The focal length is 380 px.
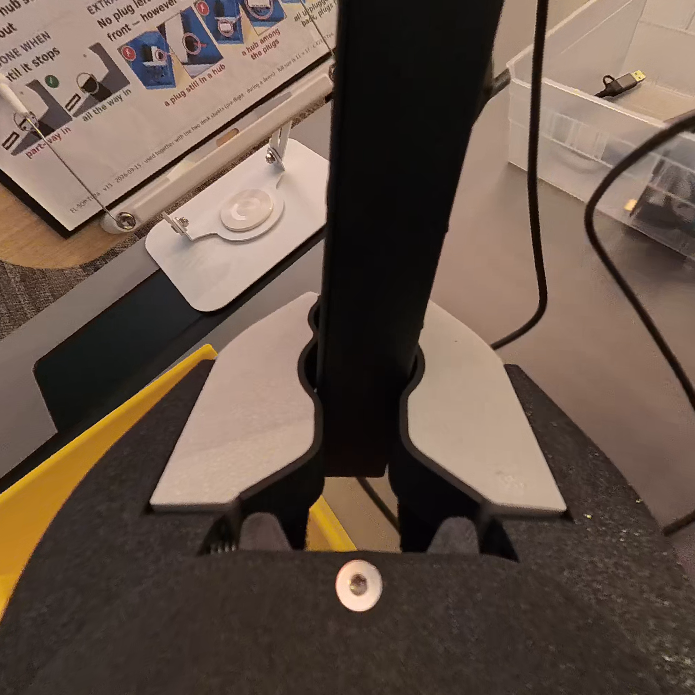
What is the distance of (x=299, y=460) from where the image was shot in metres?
0.072

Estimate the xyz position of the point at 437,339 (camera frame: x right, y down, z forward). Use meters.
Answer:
(0.025, -0.003, 0.102)

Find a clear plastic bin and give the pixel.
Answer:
[591,149]

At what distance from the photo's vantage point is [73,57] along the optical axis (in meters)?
0.218

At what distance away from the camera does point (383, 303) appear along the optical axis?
0.071 meters

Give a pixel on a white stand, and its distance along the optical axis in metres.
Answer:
(240, 230), 0.413 metres

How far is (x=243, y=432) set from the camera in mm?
77

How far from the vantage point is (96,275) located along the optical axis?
44.7 centimetres

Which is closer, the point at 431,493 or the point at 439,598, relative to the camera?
the point at 439,598

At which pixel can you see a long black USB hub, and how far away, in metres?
(406, 113), 0.050 metres

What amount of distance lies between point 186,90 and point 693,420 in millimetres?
415

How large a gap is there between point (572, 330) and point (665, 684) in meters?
0.300

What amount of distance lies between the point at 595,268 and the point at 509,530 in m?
0.332

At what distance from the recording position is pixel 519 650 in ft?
0.151

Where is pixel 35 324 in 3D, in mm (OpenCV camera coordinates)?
(-344, -29, 436)

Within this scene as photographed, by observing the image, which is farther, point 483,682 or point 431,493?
point 431,493

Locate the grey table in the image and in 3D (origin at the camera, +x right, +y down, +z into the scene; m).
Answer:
(644, 382), at (0.221, 0.025, 0.271)

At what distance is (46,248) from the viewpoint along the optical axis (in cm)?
25.6

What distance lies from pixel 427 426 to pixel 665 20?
52.8cm

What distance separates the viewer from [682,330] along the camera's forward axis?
0.279m
